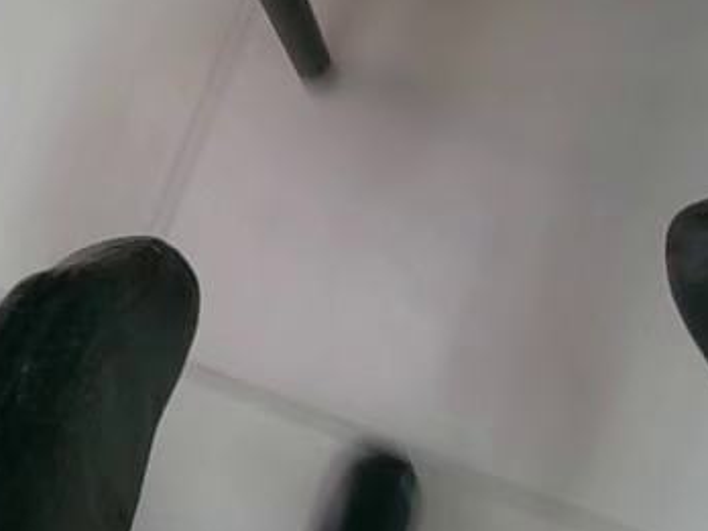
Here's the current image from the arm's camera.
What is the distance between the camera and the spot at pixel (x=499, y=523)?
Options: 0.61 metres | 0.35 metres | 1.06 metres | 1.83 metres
0.61 metres
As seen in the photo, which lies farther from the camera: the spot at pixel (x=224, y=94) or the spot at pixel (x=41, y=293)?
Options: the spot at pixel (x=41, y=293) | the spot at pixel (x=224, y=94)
the spot at pixel (x=224, y=94)
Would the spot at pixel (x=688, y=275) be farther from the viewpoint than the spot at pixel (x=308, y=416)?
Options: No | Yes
No
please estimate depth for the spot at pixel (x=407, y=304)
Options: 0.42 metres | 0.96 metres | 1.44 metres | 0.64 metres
0.64 metres
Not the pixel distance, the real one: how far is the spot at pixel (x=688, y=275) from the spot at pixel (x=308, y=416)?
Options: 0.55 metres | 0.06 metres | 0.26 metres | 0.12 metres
0.55 metres
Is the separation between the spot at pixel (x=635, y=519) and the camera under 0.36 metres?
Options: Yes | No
No
